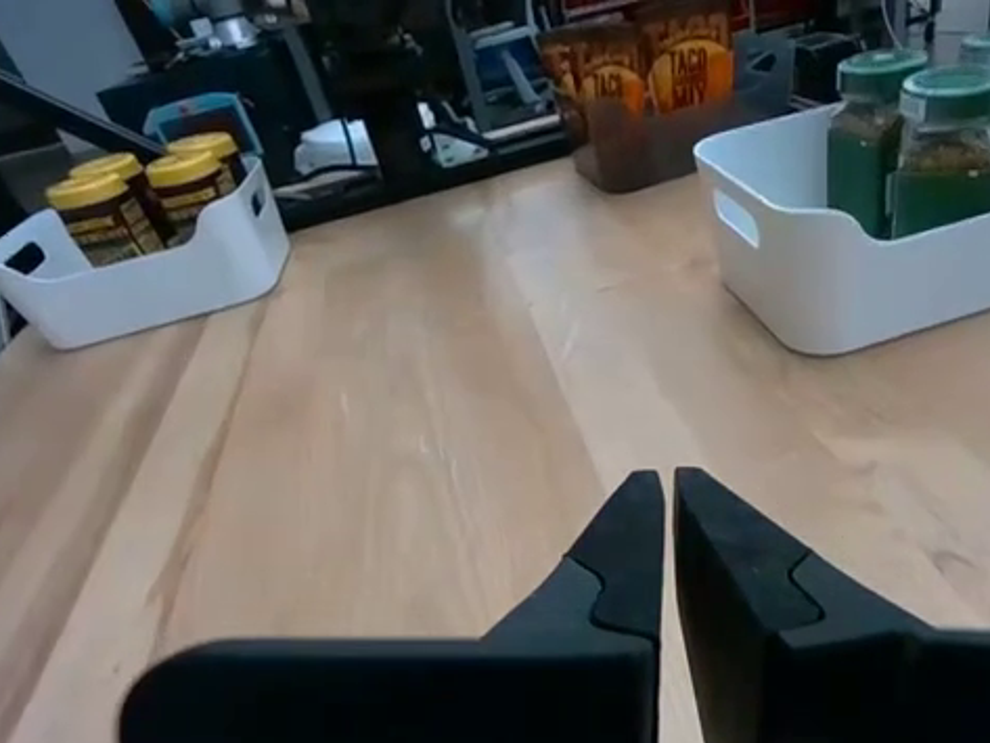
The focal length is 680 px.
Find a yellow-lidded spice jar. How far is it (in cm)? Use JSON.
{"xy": [97, 206], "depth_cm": 48.7}
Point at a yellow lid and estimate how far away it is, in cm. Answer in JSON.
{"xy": [176, 168], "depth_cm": 48.9}
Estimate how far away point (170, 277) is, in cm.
52.0
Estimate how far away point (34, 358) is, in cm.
53.1
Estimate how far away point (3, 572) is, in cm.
32.2
